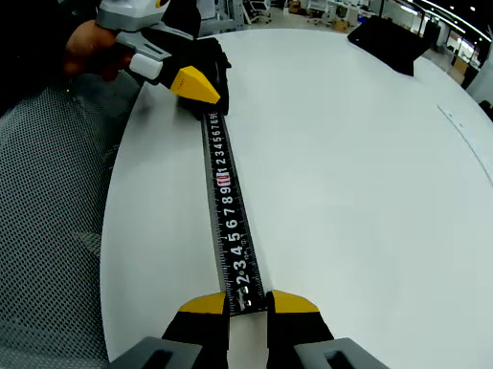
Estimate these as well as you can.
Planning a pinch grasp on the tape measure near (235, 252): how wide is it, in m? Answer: roughly 0.024 meters
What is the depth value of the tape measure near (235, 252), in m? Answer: roughly 0.124 meters
